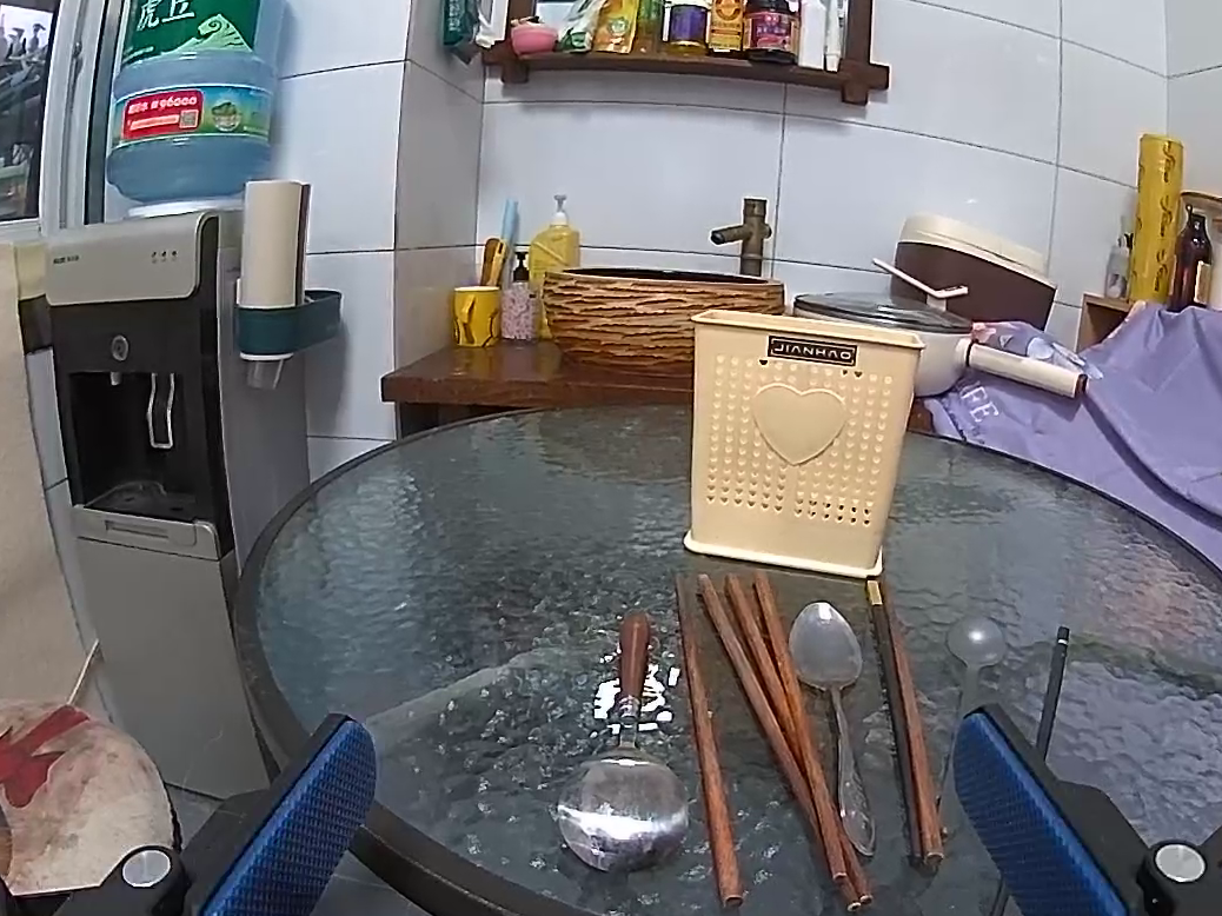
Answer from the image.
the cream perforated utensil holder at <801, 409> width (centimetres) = 13.1
